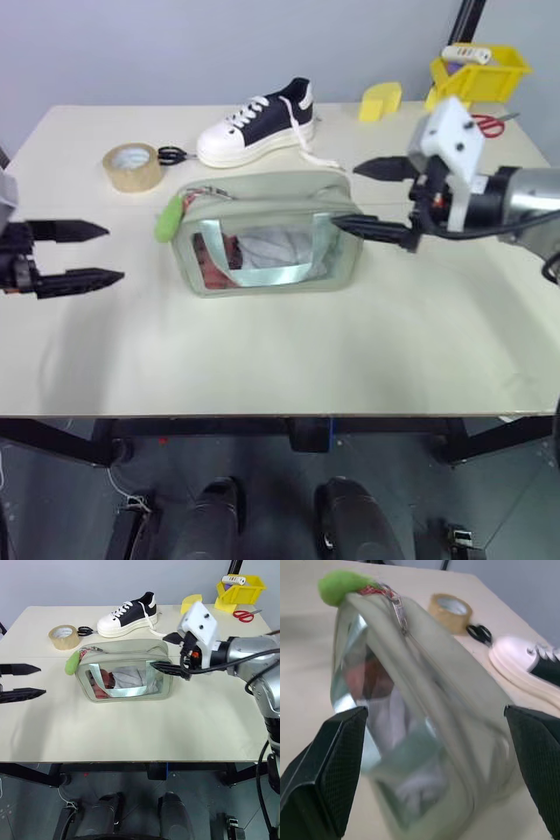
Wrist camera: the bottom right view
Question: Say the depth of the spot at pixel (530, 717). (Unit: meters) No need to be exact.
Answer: 0.08 m.

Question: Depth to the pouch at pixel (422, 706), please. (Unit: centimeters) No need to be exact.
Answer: Around 15 cm.

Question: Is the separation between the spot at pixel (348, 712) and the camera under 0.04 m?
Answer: no

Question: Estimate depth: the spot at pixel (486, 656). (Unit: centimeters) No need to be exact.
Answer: That's 50 cm.

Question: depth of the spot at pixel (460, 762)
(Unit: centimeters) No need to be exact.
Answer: 14 cm, roughly.

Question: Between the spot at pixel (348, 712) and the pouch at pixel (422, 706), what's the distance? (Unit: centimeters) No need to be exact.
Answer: Looks like 7 cm.

